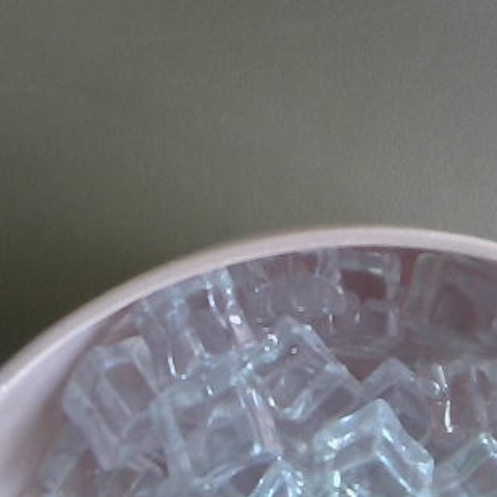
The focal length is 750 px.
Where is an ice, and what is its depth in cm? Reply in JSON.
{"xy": [112, 388], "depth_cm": 19.1}
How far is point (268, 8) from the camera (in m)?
0.23
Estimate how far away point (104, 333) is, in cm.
18.9
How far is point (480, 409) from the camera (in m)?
0.19
